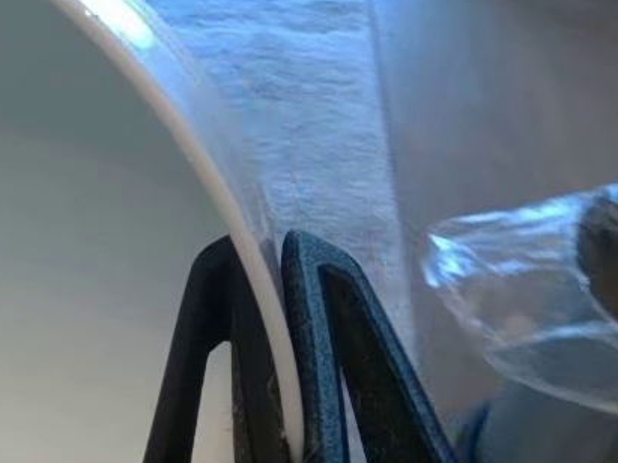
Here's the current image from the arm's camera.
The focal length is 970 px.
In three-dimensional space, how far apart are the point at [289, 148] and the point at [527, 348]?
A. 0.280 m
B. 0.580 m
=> B
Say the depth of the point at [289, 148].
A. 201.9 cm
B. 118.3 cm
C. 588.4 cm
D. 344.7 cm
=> B
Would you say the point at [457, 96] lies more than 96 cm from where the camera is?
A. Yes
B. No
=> A
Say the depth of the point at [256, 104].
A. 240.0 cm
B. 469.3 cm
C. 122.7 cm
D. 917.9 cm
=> C
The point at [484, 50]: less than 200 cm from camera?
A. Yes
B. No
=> A
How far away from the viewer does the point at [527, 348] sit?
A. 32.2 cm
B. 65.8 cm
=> B
